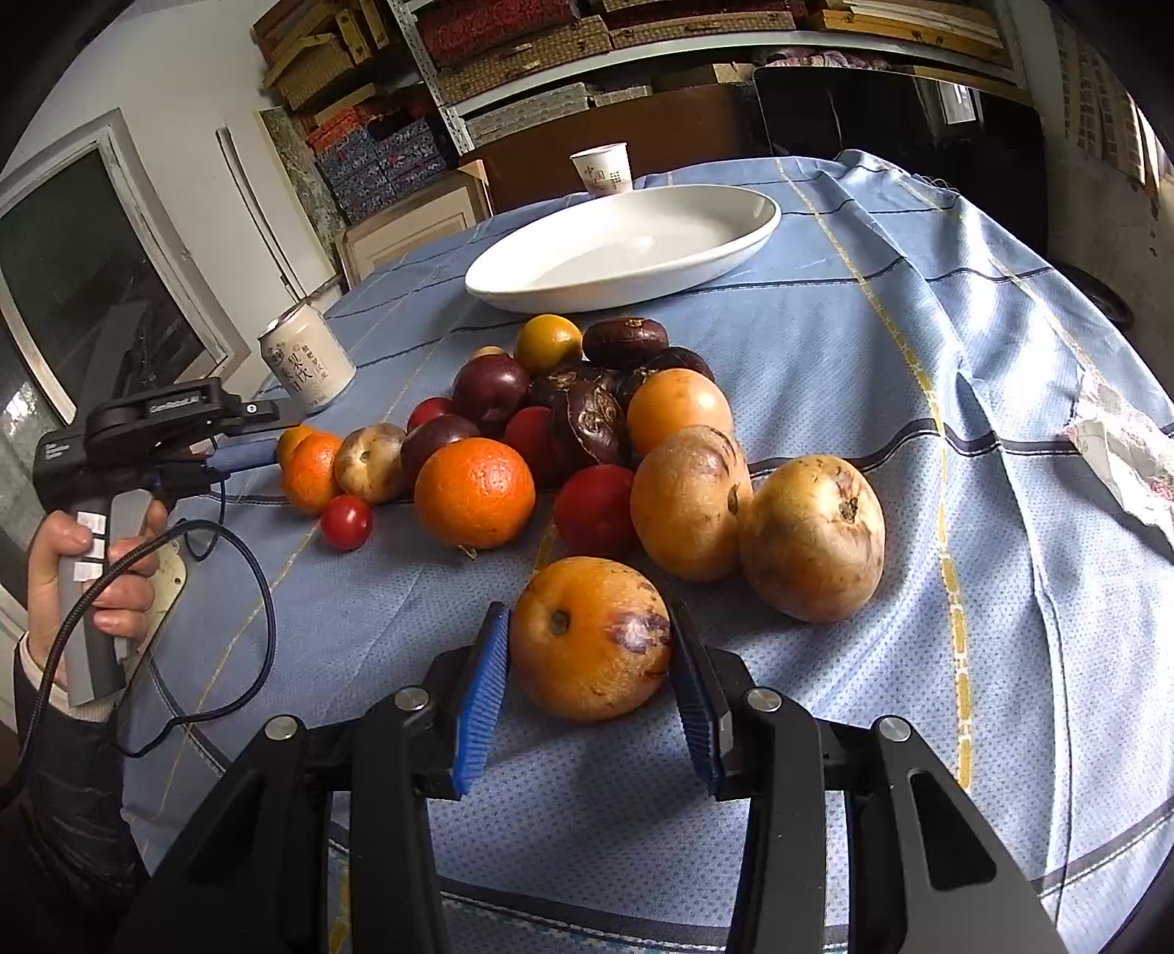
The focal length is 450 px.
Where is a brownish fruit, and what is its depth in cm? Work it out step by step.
Pixel: (690, 488)
Edge pixels: (674, 575), (706, 425)
Apparent size = sqrt((706 - 674)**2 + (575 - 425)**2) = 153 px
Real size ~ 4.3 cm
Depth = focal length * real size / apparent size = 450 * 4.3 / 153 = 12.6 cm
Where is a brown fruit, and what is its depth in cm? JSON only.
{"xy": [813, 525], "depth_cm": 9.9}
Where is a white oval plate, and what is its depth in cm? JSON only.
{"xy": [646, 243], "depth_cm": 34.3}
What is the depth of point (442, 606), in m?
0.160
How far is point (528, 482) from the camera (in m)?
0.164
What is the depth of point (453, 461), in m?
0.153
